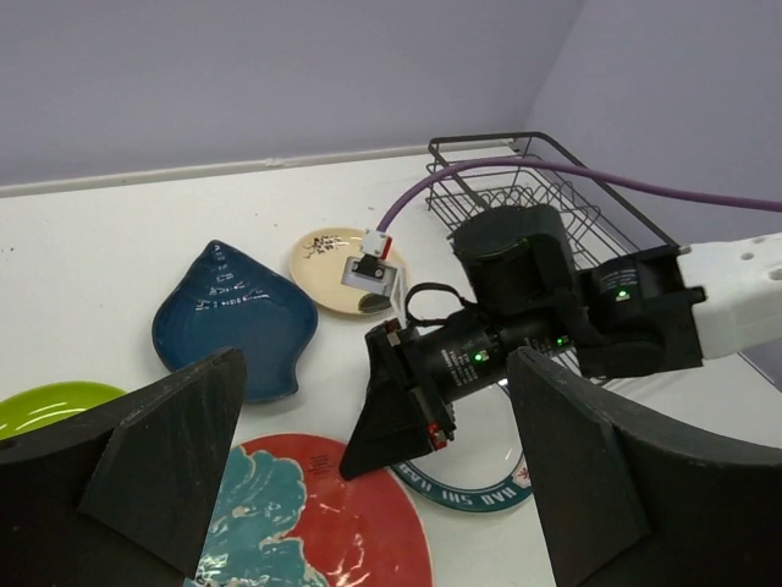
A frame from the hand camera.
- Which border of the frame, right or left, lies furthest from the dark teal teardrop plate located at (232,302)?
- right
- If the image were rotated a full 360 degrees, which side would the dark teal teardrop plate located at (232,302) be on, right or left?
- left
